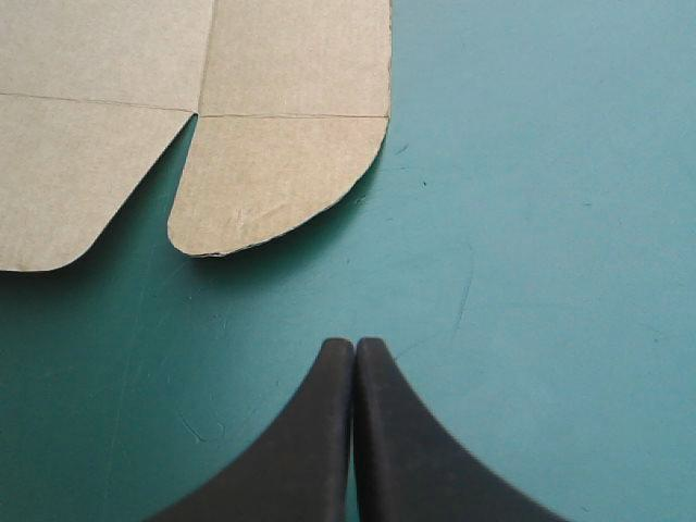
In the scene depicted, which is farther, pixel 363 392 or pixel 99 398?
pixel 99 398

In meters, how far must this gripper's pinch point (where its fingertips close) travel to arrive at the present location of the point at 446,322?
0.11

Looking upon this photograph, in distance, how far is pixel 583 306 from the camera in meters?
0.22

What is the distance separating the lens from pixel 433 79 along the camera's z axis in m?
0.27

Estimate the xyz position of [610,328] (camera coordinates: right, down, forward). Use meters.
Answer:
(0.107, 0.038, 0.219)

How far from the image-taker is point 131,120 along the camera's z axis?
0.888ft

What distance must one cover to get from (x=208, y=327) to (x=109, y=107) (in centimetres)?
12.9

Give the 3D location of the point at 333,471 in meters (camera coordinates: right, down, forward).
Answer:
(-0.002, 0.030, 0.070)

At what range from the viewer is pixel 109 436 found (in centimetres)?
21.6

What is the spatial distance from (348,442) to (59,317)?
194 mm

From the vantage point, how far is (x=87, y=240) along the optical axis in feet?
0.78

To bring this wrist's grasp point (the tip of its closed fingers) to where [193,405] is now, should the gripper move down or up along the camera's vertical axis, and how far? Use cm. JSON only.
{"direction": "down", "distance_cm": 3.6}

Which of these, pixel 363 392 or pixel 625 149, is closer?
pixel 363 392

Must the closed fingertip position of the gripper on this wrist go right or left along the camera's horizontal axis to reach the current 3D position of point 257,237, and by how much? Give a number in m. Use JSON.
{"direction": "left", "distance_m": 0.040}

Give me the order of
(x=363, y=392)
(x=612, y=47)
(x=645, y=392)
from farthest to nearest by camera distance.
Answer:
(x=612, y=47), (x=645, y=392), (x=363, y=392)

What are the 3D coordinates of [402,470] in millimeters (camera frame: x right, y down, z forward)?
(7, 31, 70)

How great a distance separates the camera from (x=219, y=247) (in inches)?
8.93

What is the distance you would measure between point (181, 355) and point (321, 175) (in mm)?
99

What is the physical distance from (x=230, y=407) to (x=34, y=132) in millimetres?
172

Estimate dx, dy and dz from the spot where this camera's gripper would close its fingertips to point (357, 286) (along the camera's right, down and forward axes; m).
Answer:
(0.003, -0.010, 0.110)

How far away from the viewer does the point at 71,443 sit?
0.22 metres

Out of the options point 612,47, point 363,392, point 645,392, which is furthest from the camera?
point 612,47

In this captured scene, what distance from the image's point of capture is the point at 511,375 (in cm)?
21.5

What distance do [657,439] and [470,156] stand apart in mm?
137

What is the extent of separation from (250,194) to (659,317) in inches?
7.07

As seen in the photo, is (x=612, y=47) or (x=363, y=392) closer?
(x=363, y=392)

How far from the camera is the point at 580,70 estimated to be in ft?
0.87
